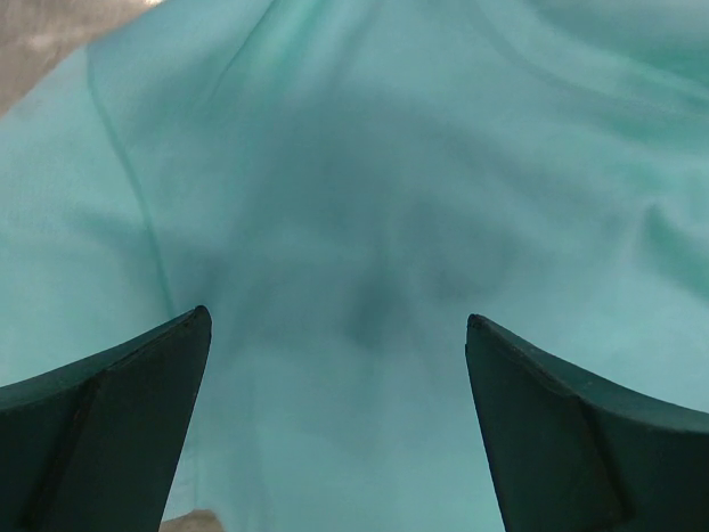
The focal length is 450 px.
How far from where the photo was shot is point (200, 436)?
20.3cm

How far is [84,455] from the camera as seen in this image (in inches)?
3.22

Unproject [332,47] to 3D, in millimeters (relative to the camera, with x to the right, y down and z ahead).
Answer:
(-8, -76, 156)

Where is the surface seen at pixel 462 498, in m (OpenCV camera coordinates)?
(0.064, 0.138, 0.261)

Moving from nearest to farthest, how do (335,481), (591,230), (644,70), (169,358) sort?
(169,358), (644,70), (591,230), (335,481)

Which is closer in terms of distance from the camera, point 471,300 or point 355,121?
point 355,121

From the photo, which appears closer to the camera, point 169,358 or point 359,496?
point 169,358

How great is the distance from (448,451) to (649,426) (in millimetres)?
203

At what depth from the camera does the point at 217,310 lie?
0.182 m

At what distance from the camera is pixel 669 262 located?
23.0 cm

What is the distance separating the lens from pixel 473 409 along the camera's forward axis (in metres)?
0.236

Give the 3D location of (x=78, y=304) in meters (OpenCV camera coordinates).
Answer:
(-0.105, 0.015, 0.168)

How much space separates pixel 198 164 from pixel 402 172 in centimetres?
7.7

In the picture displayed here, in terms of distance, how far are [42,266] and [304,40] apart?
124 millimetres

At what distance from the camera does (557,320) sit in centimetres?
22.6

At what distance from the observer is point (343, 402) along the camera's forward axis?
0.703 ft

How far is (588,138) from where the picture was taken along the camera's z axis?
0.192m

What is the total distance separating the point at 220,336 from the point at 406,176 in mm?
101

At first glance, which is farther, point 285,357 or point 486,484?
point 486,484

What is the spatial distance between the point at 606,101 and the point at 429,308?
0.381 ft

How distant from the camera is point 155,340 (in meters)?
0.114

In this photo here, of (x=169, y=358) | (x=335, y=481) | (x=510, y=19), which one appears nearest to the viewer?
(x=169, y=358)

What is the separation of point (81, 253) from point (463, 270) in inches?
6.08
